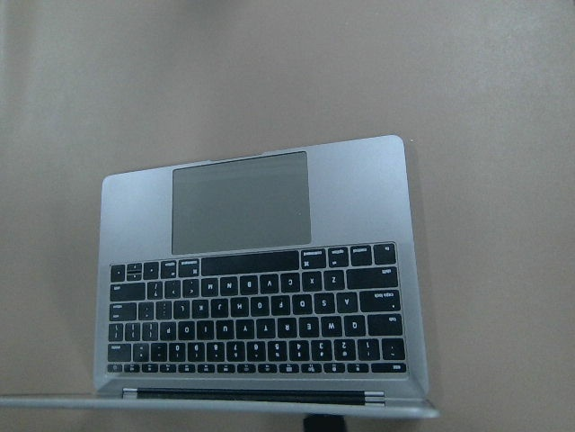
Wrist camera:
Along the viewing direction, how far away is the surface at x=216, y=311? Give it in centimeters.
37.2cm.

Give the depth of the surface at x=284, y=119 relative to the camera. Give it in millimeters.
396mm.

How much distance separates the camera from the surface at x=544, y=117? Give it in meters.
0.334m.

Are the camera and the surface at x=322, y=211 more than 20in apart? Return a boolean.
False

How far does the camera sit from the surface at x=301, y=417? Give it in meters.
0.344m.

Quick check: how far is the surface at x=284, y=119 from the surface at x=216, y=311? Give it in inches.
7.5in.

